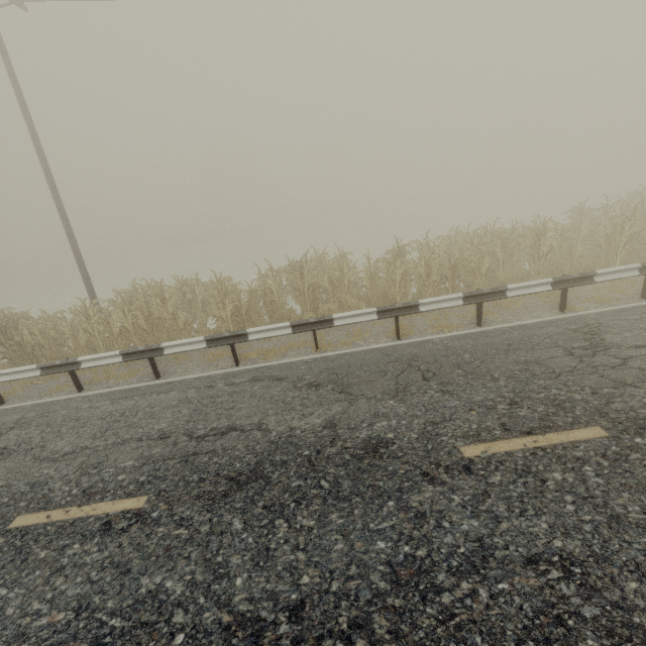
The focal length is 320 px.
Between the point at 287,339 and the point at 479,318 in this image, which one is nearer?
the point at 479,318

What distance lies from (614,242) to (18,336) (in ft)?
58.9

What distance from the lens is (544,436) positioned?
13.4ft

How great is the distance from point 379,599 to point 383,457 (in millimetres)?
1578

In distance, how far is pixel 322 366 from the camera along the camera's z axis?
6914 millimetres

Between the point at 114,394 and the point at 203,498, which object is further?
the point at 114,394

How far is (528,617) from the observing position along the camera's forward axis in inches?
98.8

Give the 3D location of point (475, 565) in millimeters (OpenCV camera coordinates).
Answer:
(1366, 2168, 2885)

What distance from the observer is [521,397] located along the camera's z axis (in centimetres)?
487

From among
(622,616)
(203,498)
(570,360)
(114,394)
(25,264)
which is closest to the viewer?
(622,616)

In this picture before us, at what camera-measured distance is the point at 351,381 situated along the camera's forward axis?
6129 millimetres

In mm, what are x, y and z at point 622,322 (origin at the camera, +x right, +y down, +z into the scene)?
(6106, -10, 6590)

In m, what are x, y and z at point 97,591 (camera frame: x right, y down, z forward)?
(-2.24, 2.67, 3.20)

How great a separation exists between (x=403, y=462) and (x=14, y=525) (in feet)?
16.5

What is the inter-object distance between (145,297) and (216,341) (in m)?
4.68

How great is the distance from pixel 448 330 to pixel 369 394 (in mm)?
3365

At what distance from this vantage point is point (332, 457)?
4336 mm

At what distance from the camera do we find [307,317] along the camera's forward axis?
9.75 m

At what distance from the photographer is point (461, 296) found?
7.34 m

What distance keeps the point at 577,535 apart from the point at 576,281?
6338 mm

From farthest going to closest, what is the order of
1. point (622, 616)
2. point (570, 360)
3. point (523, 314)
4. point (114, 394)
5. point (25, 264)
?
point (25, 264), point (523, 314), point (114, 394), point (570, 360), point (622, 616)

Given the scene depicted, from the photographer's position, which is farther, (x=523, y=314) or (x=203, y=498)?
(x=523, y=314)
